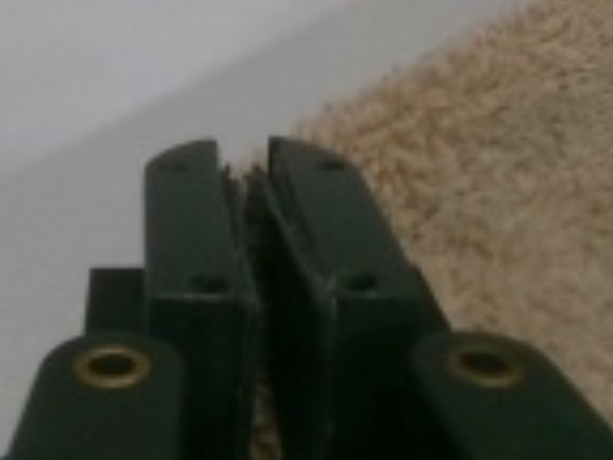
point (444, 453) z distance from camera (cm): 6.5
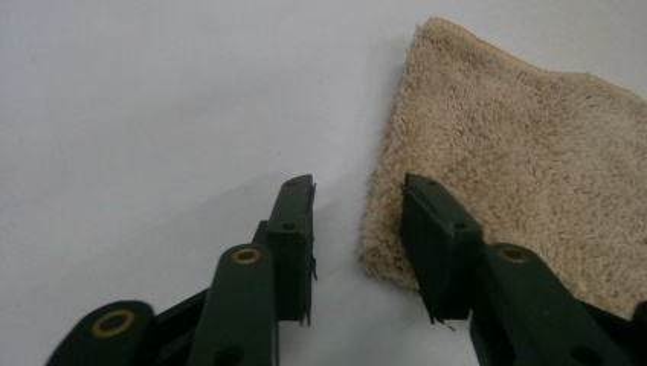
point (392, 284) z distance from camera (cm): 10.9
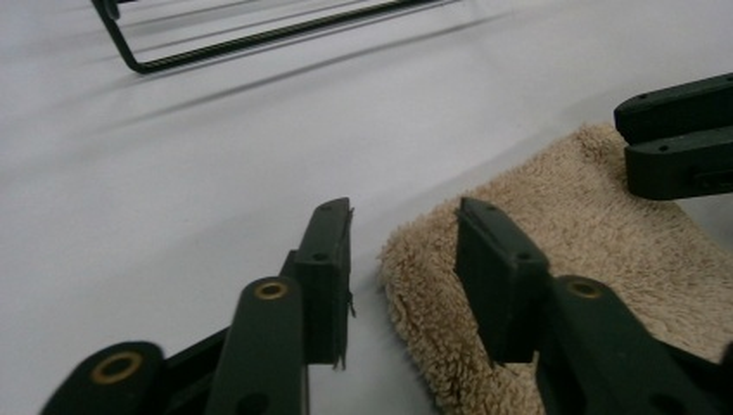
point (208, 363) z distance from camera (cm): 6.6
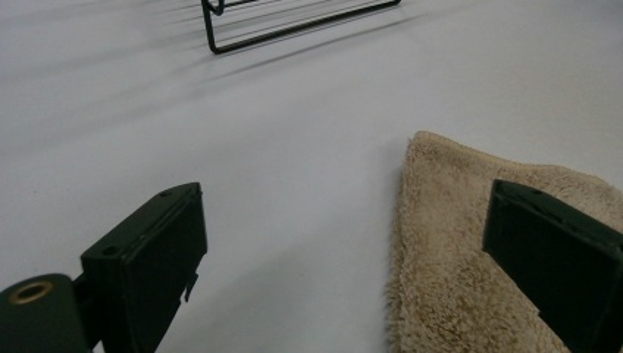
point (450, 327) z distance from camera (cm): 12.9
